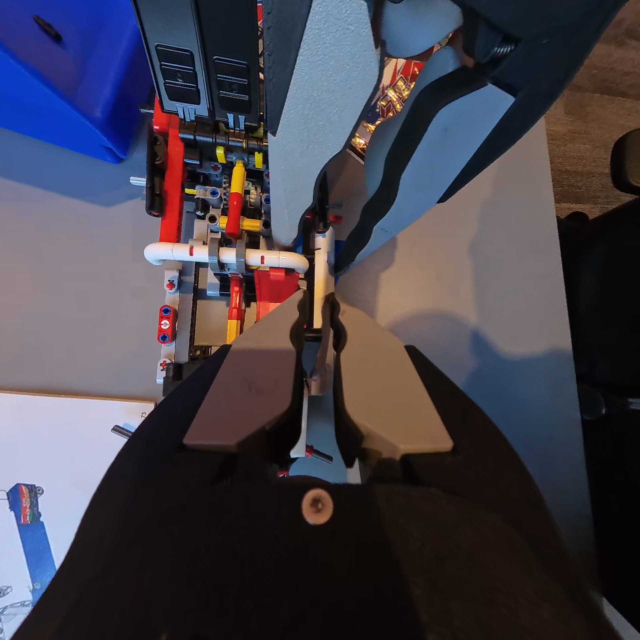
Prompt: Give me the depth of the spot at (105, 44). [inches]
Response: Around 5 in.

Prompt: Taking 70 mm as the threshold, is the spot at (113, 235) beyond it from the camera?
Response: Yes.

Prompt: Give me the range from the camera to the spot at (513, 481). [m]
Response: Around 0.06 m.

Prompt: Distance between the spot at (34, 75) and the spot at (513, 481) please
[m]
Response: Around 0.21 m.

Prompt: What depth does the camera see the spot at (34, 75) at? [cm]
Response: Around 11 cm.

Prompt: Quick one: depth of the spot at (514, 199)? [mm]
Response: Around 236 mm.

